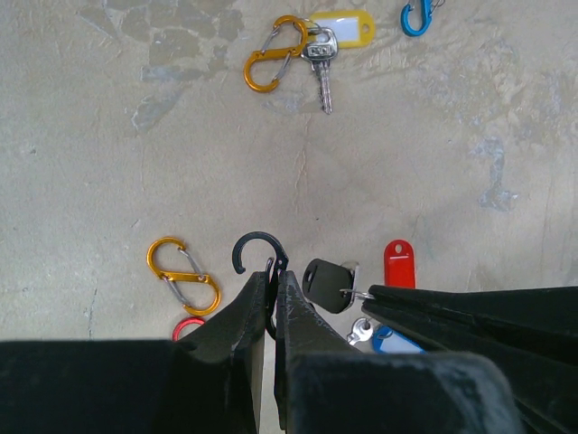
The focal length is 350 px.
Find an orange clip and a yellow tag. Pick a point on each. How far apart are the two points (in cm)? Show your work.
Orange clip: at (287, 53), depth ≈ 21.2 cm
Yellow tag: at (352, 26), depth ≈ 22.6 cm
Gap across the image ≈ 4.9 cm
Depth gap = 22.6 − 21.2 = 1.4 cm
Distance = √(gap across the image² + depth gap²) = √(4.9² + 1.4²) = 5.1 cm
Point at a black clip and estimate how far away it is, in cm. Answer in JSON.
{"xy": [280, 262], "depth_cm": 14.4}
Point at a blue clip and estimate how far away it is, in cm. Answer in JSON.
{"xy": [406, 15], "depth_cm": 23.3}
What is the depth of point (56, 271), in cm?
18.5
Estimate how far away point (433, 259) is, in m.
0.25
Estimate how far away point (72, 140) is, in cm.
18.6
